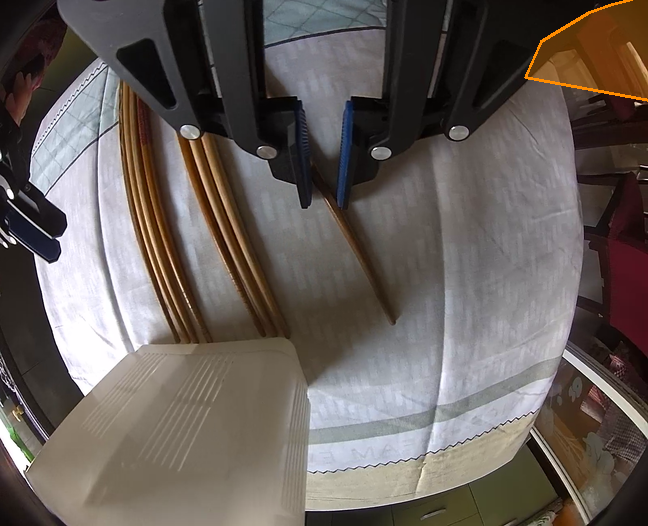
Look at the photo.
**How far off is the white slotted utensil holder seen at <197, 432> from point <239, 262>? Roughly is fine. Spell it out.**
Nine centimetres

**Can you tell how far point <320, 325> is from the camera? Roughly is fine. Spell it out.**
Fourteen centimetres

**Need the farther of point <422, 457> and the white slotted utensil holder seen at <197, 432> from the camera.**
Point <422, 457>

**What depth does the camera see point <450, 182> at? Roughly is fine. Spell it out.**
Twelve centimetres

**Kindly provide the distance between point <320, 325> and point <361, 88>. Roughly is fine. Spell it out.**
Fourteen centimetres

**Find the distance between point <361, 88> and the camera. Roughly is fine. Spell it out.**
Twelve centimetres

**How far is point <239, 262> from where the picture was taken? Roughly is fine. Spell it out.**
Thirteen centimetres

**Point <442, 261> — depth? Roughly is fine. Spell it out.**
Thirteen centimetres

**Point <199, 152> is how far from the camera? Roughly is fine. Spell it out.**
Twelve centimetres

